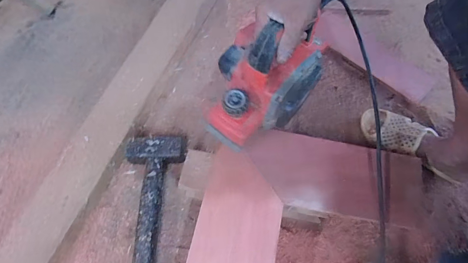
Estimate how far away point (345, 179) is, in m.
0.533
